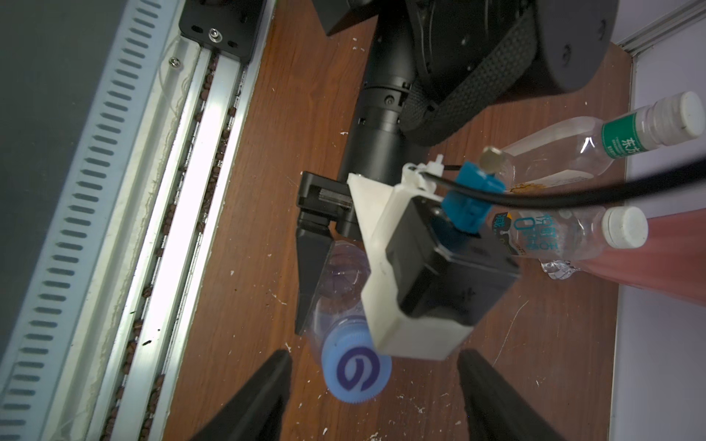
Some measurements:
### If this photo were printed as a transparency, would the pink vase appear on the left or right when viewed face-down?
left

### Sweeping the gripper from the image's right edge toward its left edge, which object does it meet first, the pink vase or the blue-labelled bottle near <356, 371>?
the pink vase

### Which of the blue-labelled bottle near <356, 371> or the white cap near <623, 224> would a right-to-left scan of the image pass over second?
the blue-labelled bottle

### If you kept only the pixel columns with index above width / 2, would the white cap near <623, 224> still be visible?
yes

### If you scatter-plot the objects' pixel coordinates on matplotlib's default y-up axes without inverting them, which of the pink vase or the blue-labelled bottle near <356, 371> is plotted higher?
the blue-labelled bottle

